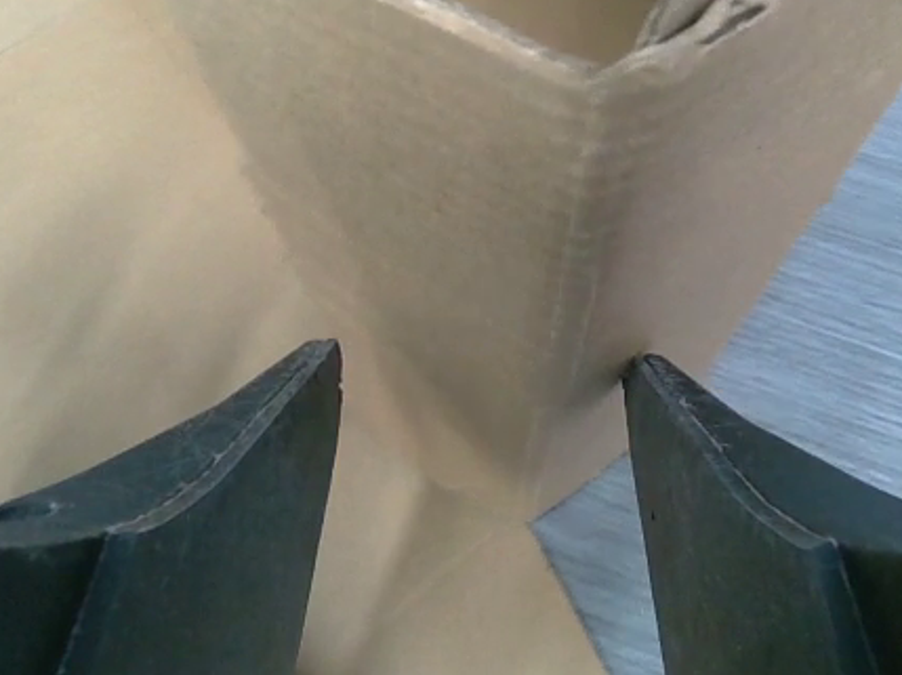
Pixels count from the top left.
lateral offset of the cardboard at (x=97, y=287) from the gripper fingers?
128 millimetres to the left
Along the approach direction, how far must the gripper still advance to reach the cardboard at (x=97, y=287)?
85 millimetres
